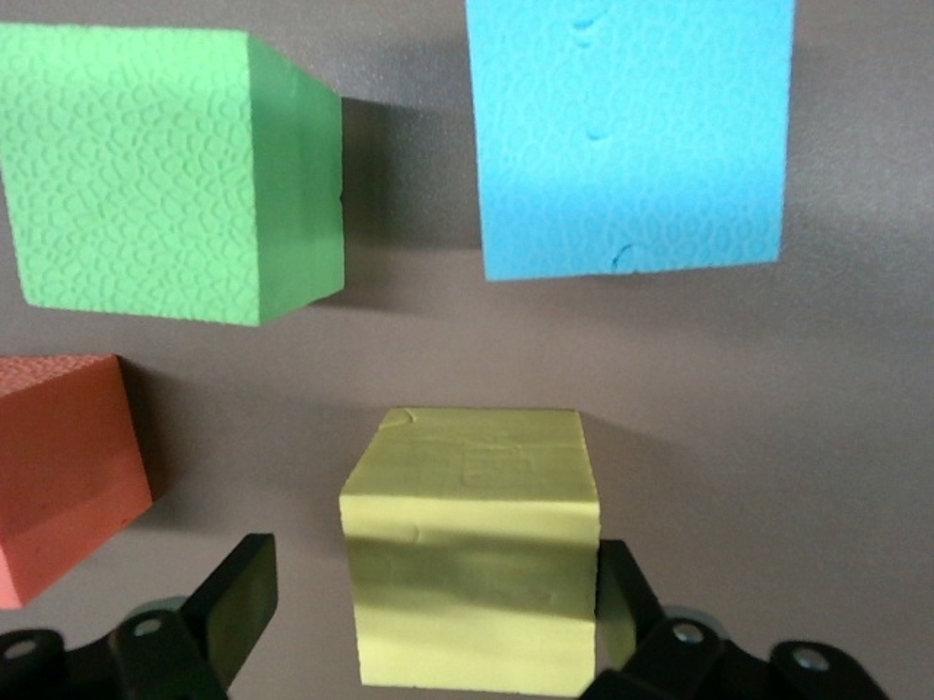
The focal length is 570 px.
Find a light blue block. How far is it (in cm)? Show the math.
Location: (628, 131)
Endpoints: (476, 140), (787, 140)
Apparent span = 787 - 476 = 311 px
Real span: about 5.9 cm
Depth = focal length * real span / apparent span = 570 * 5.9 / 311 = 10.8 cm
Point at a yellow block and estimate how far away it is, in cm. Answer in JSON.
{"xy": [475, 562], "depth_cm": 14.0}
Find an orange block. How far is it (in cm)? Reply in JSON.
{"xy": [59, 467], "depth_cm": 17.8}
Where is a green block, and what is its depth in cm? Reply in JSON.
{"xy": [161, 168], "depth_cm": 12.2}
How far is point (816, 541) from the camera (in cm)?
19.3
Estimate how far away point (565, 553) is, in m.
0.137
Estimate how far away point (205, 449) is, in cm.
21.0
